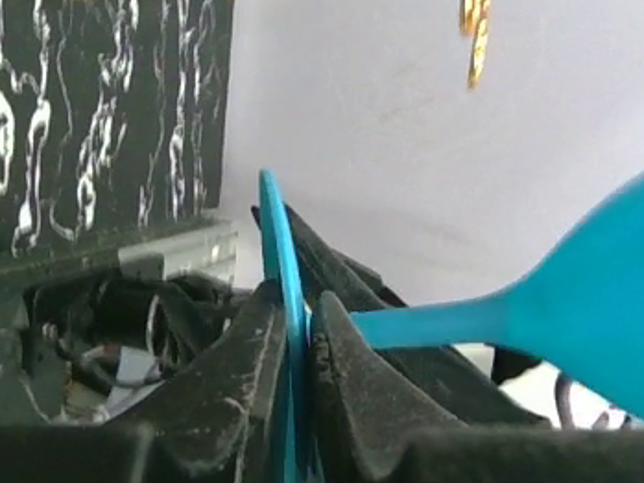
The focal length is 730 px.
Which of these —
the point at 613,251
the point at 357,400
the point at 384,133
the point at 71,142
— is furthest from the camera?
the point at 384,133

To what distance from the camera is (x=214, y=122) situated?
80.8 cm

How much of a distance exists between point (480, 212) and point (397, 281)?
0.404ft

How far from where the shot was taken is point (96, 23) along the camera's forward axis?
1.854 ft

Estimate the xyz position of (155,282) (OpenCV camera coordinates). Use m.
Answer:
(-0.139, 0.034, 0.606)

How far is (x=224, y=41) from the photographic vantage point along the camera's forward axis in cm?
79.9

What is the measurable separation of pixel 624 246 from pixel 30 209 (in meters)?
0.456

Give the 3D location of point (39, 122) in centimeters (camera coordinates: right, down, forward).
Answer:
(-20.4, -8.6, 51.5)

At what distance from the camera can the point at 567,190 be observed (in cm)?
77.3

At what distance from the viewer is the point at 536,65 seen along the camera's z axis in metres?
0.764

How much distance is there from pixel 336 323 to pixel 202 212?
70.4 cm

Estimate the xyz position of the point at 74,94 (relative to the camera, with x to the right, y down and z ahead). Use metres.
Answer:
(-0.192, -0.114, 0.552)

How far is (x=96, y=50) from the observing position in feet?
1.872

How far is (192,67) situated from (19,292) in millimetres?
317

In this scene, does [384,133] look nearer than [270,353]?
No

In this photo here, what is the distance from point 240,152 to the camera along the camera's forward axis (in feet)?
2.848

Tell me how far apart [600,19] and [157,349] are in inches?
21.59

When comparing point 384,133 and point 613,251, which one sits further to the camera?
point 384,133

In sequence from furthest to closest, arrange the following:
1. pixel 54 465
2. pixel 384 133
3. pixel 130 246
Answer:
1. pixel 384 133
2. pixel 130 246
3. pixel 54 465

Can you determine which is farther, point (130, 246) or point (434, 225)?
point (434, 225)

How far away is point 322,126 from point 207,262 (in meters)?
0.206

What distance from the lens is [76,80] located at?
54.9 cm

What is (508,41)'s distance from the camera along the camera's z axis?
76.8 centimetres
